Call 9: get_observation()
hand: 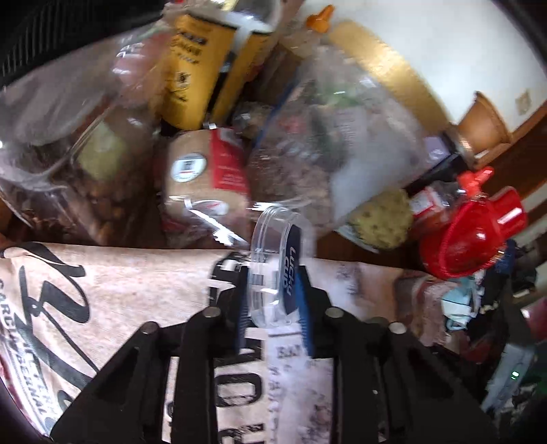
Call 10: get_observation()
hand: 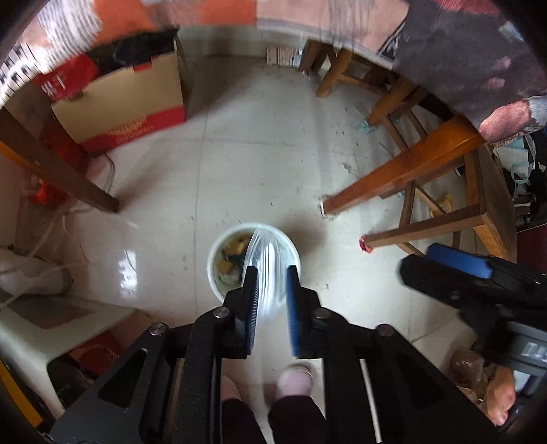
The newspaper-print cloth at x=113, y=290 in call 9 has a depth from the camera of 89 millimetres.
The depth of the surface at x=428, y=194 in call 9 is 203 millimetres.
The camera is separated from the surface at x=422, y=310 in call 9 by 240 millimetres.
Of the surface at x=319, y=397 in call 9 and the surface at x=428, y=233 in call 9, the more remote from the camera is the surface at x=428, y=233 in call 9.
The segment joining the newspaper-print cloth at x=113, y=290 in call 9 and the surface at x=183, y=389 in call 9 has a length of 85 millimetres.
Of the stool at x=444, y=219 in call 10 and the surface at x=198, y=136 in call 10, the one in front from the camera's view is the stool at x=444, y=219 in call 10.
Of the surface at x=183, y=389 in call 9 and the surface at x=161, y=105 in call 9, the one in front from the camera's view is the surface at x=183, y=389 in call 9.
